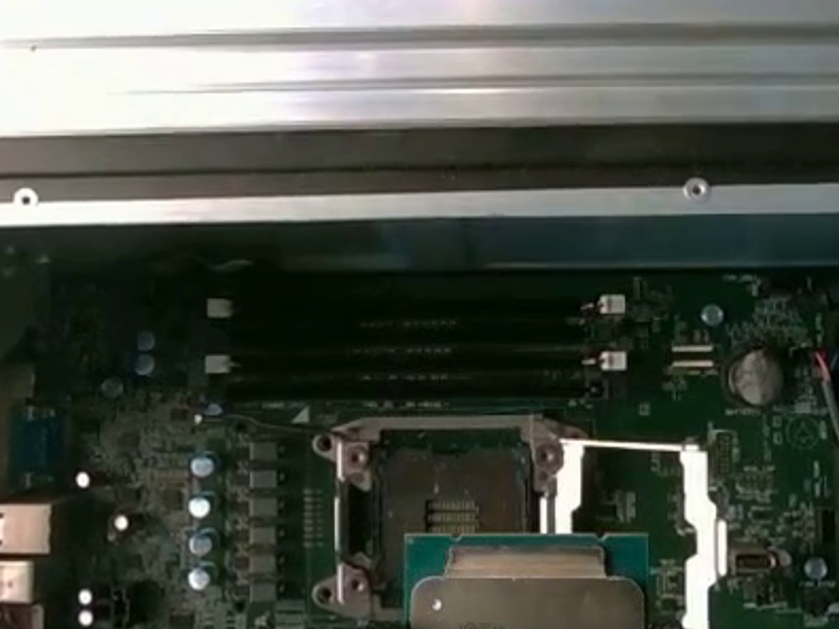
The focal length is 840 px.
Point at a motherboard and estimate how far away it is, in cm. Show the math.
Pixel: (246, 437)
Endpoints: (60, 506), (831, 495)
Span in the image = √((831 - 60)² + (506 - 495)²) = 771 px
Real span ≈ 28.2 cm
Distance = focal length · real span / span in the image = 840 · 28.2 / 771 = 30.7 cm
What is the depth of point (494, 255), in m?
0.292
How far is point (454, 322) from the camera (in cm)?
31.6
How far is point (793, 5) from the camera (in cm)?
34.3
